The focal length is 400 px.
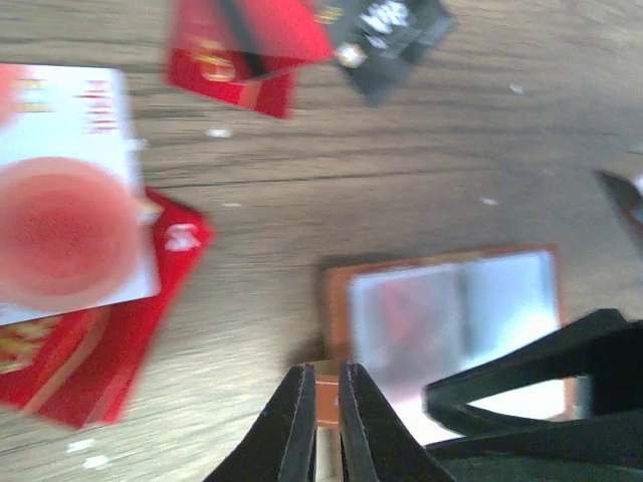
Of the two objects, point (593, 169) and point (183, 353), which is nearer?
point (183, 353)

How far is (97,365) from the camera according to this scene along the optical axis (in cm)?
14.0

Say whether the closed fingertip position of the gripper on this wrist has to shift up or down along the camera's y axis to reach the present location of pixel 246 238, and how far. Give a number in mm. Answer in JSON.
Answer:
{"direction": "up", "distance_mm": 37}

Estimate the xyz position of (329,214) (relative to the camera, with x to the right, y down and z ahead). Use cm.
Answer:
(0.2, -1.4, 18.4)

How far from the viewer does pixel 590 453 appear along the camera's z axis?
0.095m

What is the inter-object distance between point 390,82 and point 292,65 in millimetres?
54

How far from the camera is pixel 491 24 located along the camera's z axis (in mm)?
239

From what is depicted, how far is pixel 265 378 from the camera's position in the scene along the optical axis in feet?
0.551

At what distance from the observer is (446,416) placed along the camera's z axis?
0.516 ft

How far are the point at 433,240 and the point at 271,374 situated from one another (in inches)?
4.26

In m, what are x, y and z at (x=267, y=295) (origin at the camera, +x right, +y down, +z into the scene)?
(-0.025, 0.022, 0.170)

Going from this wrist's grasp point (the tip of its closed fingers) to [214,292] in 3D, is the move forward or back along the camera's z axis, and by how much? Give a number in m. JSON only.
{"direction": "forward", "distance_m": 0.065}

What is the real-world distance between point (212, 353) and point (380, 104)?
0.143 m

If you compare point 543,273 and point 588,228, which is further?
point 588,228

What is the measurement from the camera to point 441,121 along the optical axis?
218 millimetres

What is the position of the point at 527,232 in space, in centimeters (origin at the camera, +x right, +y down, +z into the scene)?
(12.7, -0.8, 24.6)

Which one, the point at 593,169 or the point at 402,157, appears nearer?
the point at 402,157

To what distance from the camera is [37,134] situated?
13.4cm

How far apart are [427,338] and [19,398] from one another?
0.541ft

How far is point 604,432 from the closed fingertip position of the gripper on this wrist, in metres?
0.071

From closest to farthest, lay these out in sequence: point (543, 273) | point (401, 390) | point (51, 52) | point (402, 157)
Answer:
1. point (51, 52)
2. point (401, 390)
3. point (402, 157)
4. point (543, 273)

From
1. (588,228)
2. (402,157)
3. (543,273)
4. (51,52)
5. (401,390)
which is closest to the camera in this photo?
(51,52)

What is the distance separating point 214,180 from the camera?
0.162 metres

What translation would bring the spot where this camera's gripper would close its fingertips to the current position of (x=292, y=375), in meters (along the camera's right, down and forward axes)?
(-0.008, -0.007, -0.012)

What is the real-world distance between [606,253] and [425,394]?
8.40 inches

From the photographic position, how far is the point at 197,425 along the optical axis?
15.5cm

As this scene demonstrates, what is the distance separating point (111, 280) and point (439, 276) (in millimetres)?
148
